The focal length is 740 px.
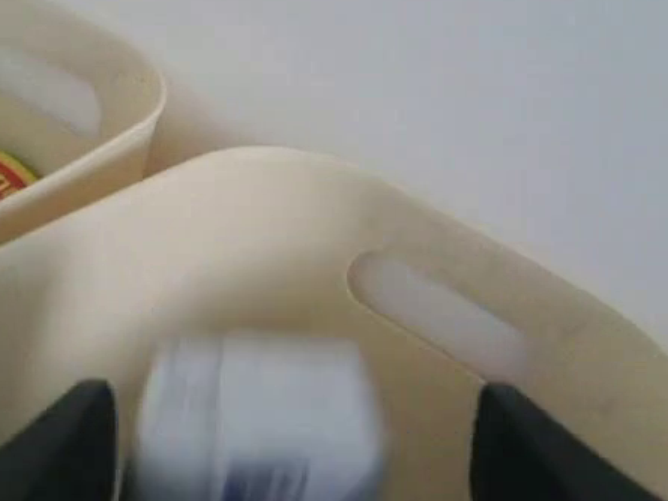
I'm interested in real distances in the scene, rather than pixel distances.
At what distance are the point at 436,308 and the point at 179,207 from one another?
10.8 cm

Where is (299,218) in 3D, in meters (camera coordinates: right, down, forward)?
(-0.013, -0.012, 0.279)

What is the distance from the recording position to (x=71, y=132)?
328 millimetres

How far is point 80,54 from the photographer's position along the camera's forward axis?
1.012ft

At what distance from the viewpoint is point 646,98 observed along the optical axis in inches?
8.69

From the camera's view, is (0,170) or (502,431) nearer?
(502,431)

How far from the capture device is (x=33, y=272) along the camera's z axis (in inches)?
7.66

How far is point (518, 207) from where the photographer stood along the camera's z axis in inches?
10.10

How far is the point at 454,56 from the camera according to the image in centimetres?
24.2

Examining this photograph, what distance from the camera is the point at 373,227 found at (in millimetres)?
281

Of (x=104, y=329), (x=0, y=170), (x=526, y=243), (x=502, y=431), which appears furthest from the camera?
(x=0, y=170)

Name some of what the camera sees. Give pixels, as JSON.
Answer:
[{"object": "white-and-blue carton", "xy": [252, 483]}]

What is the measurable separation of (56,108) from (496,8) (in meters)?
0.20

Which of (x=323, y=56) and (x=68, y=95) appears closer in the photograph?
(x=323, y=56)

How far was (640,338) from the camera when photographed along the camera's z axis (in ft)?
0.78

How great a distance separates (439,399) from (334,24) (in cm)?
14.9

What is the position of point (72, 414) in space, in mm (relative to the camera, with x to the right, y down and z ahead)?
(-35, 22, 100)

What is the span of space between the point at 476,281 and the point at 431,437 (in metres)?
0.07
